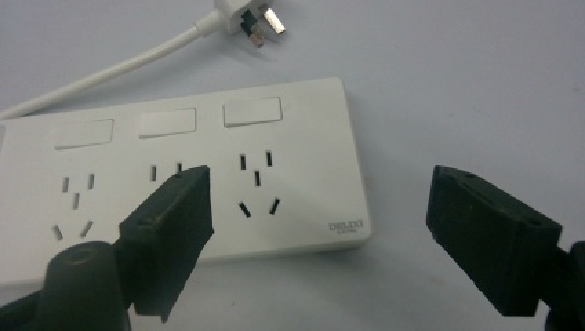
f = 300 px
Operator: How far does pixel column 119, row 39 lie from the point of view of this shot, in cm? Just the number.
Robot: 20.4
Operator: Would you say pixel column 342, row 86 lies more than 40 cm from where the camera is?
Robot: No.
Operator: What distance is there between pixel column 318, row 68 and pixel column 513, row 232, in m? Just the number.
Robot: 0.148
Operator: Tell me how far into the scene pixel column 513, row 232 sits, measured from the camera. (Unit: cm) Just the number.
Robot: 6.5
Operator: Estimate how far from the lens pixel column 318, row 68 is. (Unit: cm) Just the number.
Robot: 18.8
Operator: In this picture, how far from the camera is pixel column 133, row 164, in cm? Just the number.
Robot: 14.7
